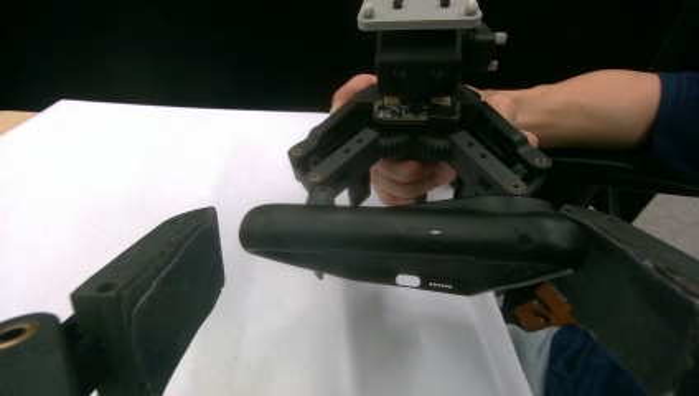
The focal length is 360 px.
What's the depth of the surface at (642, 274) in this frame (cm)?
6.6 cm
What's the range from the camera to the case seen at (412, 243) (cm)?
7.9 cm
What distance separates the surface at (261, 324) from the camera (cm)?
23.6 cm
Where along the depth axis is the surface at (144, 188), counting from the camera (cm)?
34.2 cm
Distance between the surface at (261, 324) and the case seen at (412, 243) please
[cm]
18.8 cm
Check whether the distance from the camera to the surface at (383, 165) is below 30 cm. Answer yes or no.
Yes
